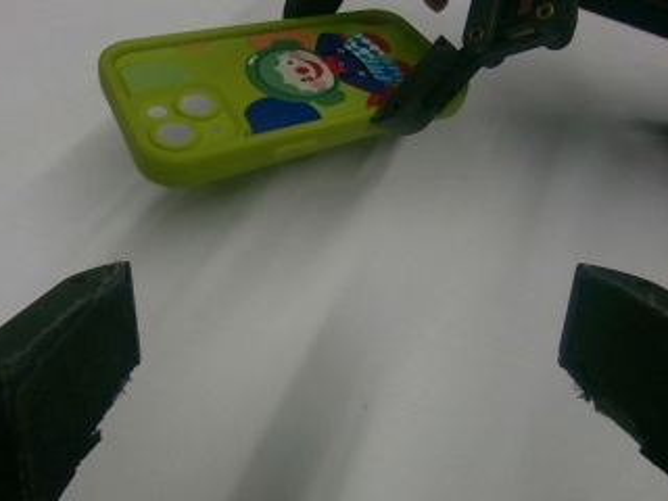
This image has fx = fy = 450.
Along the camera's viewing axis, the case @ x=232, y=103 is 0.168 meters out.
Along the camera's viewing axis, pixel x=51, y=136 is 0.212 meters out.
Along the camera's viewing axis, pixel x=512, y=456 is 0.175 meters out.
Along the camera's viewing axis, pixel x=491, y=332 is 0.203 meters out.
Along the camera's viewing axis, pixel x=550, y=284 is 0.225 meters out.
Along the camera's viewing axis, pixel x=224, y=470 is 0.151 meters out.
